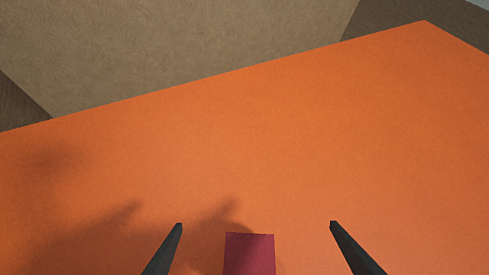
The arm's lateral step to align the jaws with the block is 0.4 cm to the left.
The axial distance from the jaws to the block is 1.9 cm.
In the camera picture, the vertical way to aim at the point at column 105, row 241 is down.
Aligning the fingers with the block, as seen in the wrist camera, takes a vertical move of 4.6 cm down.
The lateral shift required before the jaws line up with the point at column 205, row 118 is 6.5 cm to the left.
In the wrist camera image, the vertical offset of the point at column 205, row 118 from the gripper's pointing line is 4.2 cm up.
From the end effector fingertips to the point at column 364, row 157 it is 22.5 cm.
